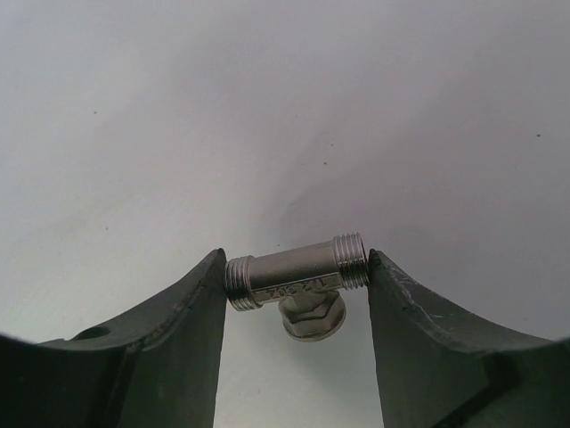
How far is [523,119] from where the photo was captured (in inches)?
6.45

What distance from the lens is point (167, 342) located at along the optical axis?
0.260 feet

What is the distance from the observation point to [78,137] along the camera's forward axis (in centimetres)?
21.6

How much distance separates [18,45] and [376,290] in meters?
0.261

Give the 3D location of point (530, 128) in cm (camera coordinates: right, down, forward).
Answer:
(10.8, -3.7, 16.2)

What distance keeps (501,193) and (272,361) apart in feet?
0.400

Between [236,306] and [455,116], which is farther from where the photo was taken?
[455,116]

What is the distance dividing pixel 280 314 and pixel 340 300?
30mm

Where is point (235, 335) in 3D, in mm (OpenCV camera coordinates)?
(-22, 54, 171)

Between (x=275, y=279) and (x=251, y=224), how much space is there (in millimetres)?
52

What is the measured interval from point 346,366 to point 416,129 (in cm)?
10.9

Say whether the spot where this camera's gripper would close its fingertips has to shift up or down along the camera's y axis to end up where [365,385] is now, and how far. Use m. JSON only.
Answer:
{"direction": "down", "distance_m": 0.052}

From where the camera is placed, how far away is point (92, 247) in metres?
0.198

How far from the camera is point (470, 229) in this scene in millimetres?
158

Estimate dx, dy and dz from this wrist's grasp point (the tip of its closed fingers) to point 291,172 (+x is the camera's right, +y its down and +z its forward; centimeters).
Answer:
(-0.2, -3.8, 3.3)

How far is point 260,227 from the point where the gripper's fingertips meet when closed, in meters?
0.037

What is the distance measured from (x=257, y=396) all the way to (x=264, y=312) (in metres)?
0.035

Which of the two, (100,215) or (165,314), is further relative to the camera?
(100,215)

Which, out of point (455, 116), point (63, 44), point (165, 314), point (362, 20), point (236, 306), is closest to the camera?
point (165, 314)

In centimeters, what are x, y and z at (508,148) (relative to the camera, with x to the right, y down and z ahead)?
(9.8, -2.9, 16.2)

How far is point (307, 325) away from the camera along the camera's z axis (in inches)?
5.96

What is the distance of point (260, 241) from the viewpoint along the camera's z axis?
0.178m

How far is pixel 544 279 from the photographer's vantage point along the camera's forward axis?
0.148 metres

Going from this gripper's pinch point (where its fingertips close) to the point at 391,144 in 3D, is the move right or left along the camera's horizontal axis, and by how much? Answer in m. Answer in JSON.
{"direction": "right", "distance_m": 0.044}

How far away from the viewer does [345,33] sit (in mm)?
193

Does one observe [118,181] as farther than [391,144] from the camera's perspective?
Yes

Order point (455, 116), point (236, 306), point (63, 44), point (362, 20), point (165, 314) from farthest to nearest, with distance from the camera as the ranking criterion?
point (63, 44)
point (362, 20)
point (455, 116)
point (236, 306)
point (165, 314)
